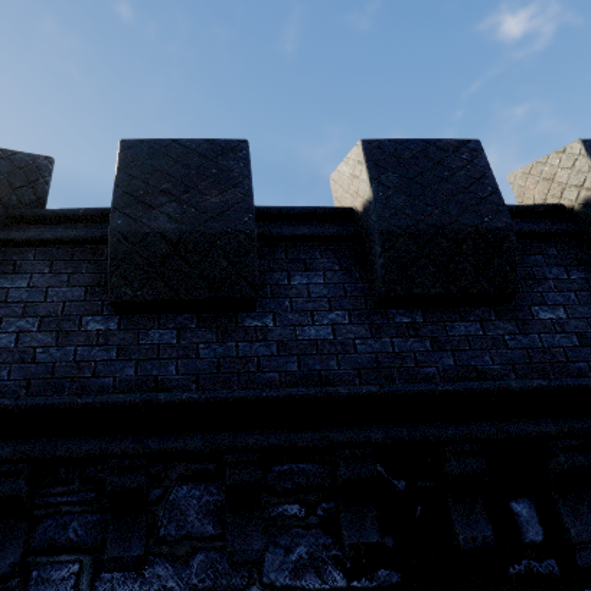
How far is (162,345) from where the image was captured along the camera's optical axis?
4.21 metres

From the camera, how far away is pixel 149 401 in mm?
3912

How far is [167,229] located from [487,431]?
3.44 meters

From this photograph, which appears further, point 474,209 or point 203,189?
point 474,209

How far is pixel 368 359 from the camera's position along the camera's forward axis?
4.47 meters

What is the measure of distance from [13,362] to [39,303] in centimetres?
60

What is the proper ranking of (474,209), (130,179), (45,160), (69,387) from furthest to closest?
(45,160) → (474,209) → (130,179) → (69,387)

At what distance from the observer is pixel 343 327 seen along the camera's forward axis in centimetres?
458

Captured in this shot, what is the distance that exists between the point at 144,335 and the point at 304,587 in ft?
8.43

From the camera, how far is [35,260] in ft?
14.4

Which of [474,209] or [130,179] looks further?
[474,209]

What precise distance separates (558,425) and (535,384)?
16.4 inches

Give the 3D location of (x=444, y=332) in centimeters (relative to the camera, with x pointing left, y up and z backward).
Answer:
(-143, -35, -473)

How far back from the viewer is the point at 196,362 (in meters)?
4.19

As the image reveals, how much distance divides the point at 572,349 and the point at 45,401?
496 cm

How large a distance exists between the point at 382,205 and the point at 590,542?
11.4 ft

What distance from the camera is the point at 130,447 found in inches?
151

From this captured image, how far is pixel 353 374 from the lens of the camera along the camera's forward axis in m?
4.39

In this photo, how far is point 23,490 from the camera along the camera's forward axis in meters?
3.66

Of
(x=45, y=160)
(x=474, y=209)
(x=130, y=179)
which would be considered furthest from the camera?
(x=45, y=160)

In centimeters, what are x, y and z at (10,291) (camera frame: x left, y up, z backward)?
(278, 4, -420)

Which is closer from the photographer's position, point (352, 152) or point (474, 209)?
point (474, 209)

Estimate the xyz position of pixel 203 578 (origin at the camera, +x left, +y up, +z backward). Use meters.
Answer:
(0.79, -2.38, -3.89)
